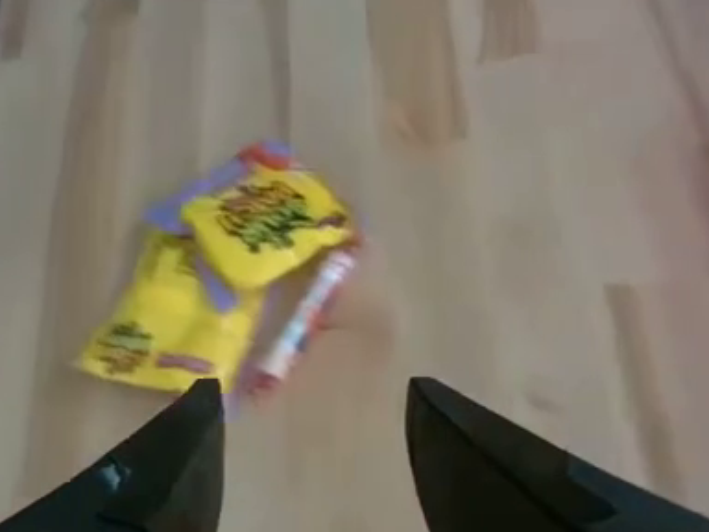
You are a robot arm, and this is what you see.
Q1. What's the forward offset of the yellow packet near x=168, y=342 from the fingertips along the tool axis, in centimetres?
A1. 13.4

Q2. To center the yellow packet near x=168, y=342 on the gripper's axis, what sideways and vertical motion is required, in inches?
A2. 2.2 left, 1.8 down

